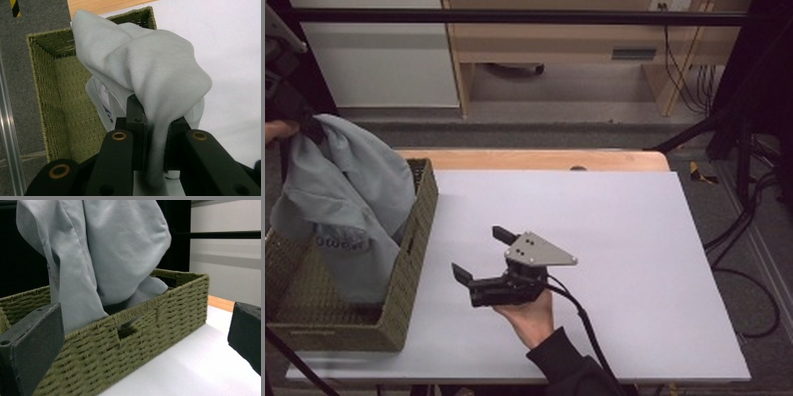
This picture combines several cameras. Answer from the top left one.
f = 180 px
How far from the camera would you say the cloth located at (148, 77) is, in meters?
Approximately 0.093 m.

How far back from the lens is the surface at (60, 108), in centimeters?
It's 43.1 cm away.

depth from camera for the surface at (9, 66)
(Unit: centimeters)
115.2 cm from the camera.

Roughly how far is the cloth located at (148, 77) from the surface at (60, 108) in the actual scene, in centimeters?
I get 38.5 cm.

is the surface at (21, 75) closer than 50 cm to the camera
No

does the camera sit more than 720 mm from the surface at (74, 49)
No

